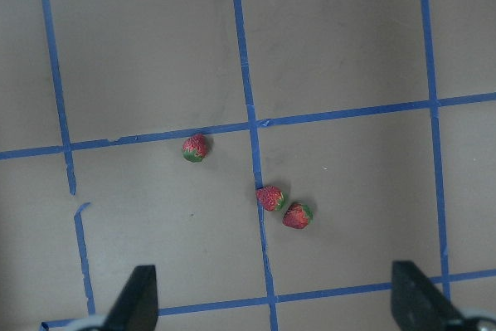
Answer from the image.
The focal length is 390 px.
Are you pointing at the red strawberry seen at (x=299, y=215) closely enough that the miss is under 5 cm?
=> no
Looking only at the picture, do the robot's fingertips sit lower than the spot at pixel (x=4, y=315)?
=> no
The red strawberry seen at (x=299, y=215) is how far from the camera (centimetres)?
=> 48.1 cm
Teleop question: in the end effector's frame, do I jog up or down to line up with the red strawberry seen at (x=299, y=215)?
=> down
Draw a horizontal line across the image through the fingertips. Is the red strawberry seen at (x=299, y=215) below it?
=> no
